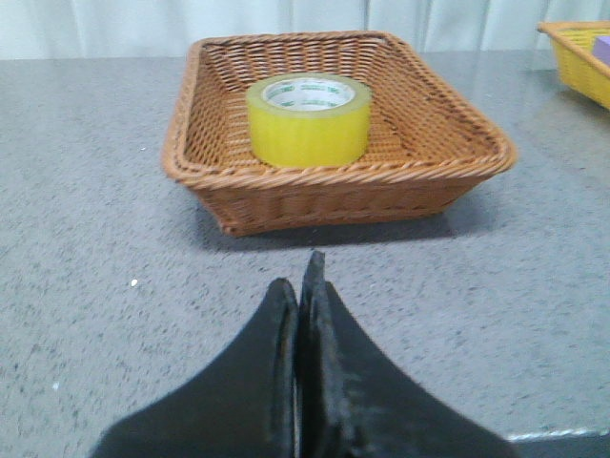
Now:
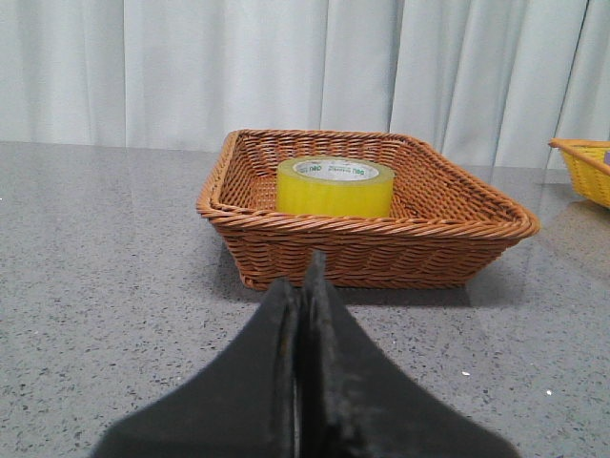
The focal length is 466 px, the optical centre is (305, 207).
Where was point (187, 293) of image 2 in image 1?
[166, 246]
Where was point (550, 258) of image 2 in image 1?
[529, 169]
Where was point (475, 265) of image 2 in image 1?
[451, 197]
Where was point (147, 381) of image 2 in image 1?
[135, 350]
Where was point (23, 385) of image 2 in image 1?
[16, 366]
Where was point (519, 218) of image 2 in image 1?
[497, 149]
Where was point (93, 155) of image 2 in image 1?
[50, 72]
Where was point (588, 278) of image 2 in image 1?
[565, 190]
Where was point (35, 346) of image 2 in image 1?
[22, 321]
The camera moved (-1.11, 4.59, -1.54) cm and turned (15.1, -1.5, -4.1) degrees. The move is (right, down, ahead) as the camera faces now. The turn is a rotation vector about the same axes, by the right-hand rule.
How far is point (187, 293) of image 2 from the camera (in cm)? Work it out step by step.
Match in image 1: (166, 246)
Lens distortion: small
With the camera's turn undone = (166, 246) rotated by (-15.1, 1.5, 4.1) degrees = (165, 364)
Disparity in y = 364 − 293 = 71 px
Pixels from centre = 364 − 207 = 157 px
Depth = (focal length × move down − pixels from centre × move ahead) ÷ disparity = (466 × 4.59 − 157 × (-1.54)) ÷ 71 = (2138.94 − (-241.78)) ÷ 71 = 2380.72 ÷ 71 = 33.5 cm
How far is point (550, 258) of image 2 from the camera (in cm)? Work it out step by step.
Match in image 1: (529, 169)
Lens distortion: small
With the camera's turn undone = (529, 169) rotated by (-15.1, 1.5, 4.1) degrees = (546, 310)
Disparity in y = 310 − 258 = 52 px
Pixels from centre = 310 − 207 = 103 px
Depth = (focal length × move down − pixels from centre × move ahead) ÷ disparity = (466 × 4.59 − 103 × (-1.54)) ÷ 52 = (2138.94 − (-158.62)) ÷ 52 = 2297.56 ÷ 52 = 44.2 cm
